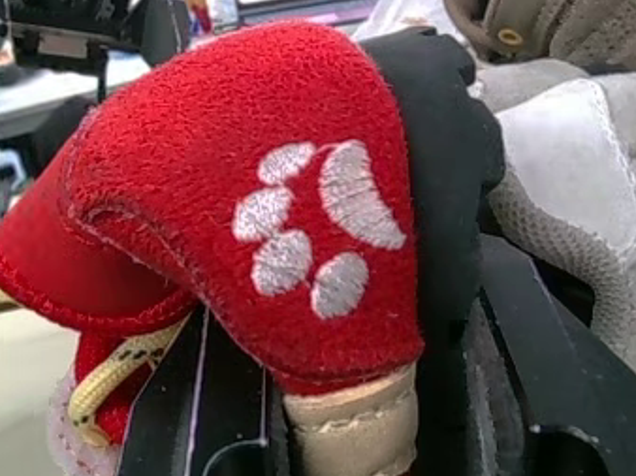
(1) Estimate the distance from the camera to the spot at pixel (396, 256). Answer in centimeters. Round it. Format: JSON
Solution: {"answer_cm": 7}
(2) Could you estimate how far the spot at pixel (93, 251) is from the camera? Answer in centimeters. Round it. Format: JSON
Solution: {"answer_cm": 8}
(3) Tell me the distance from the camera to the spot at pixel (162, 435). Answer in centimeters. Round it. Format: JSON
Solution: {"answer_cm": 6}
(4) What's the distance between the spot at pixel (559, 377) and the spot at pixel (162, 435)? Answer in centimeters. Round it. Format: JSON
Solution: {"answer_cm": 4}
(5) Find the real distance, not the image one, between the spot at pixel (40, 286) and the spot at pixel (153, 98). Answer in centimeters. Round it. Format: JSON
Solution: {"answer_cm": 3}
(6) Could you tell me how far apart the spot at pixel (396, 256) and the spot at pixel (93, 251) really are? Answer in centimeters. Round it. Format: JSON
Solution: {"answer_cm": 3}
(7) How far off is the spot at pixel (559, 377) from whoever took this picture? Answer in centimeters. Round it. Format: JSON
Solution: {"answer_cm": 7}
